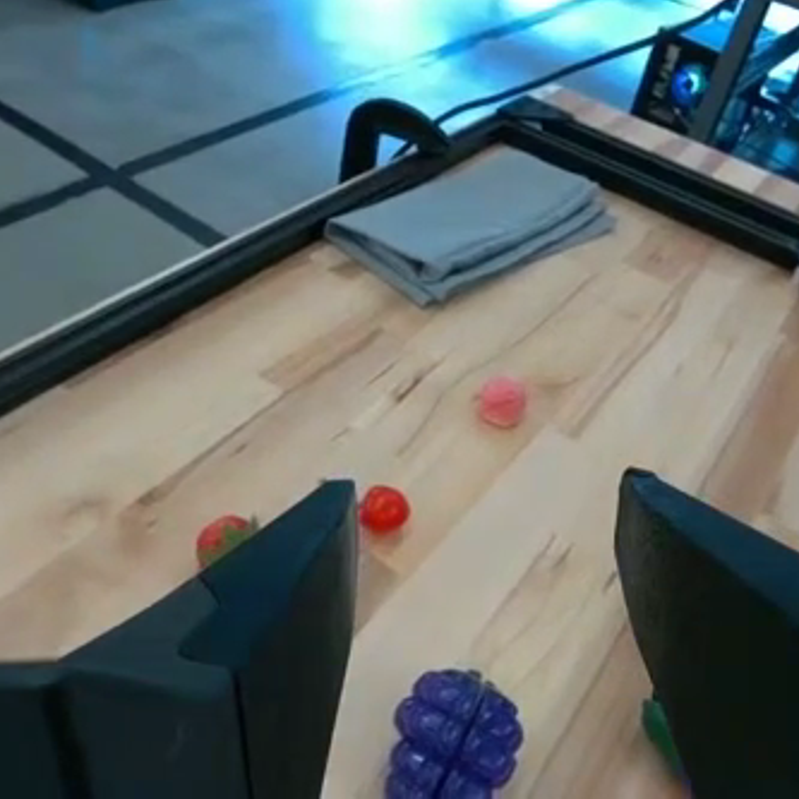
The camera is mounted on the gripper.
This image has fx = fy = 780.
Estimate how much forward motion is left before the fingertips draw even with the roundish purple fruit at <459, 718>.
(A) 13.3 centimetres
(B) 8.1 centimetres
A
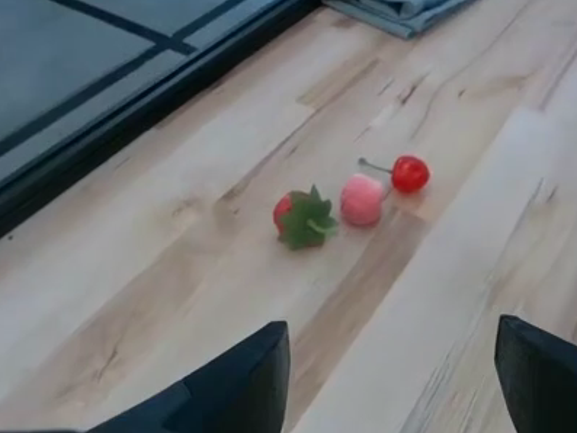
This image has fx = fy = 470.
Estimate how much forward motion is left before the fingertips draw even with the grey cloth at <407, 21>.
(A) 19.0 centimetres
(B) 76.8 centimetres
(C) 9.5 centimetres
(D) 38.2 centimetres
D
